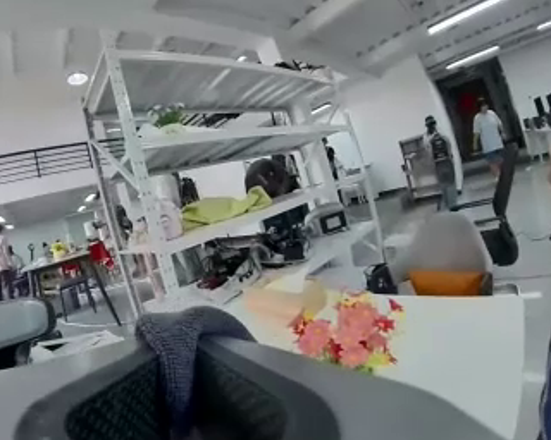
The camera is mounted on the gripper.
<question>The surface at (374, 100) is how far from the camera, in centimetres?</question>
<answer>535.4 cm.</answer>
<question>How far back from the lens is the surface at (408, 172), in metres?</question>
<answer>5.301 m.</answer>
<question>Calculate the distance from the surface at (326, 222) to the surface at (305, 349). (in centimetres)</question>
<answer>192.6 cm.</answer>
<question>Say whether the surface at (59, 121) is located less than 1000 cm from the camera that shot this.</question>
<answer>Yes.</answer>
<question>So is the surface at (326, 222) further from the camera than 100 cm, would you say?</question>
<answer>Yes.</answer>
